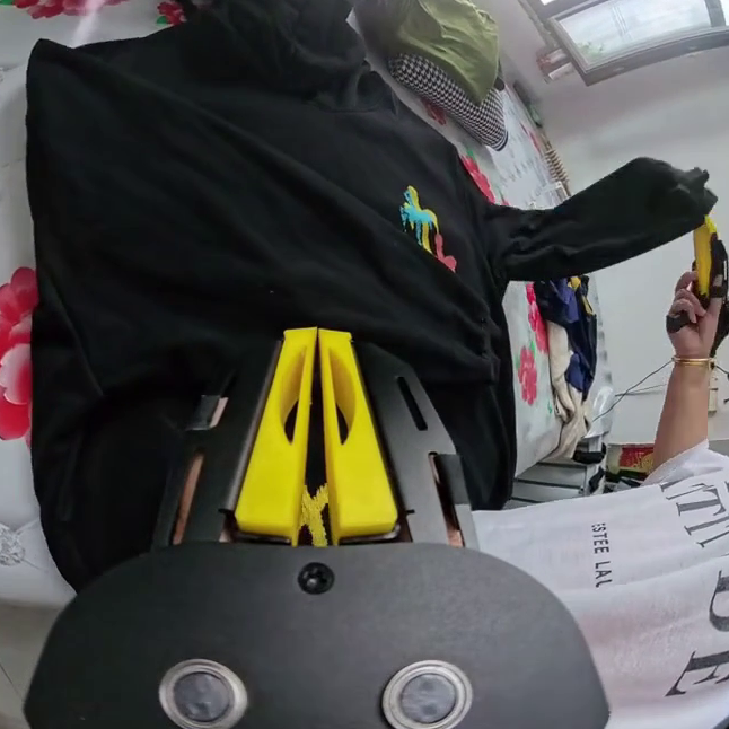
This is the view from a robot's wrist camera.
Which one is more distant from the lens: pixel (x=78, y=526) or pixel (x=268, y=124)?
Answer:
pixel (x=268, y=124)
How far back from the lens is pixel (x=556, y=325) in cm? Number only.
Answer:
80.0
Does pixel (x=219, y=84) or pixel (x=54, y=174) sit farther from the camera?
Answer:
pixel (x=219, y=84)
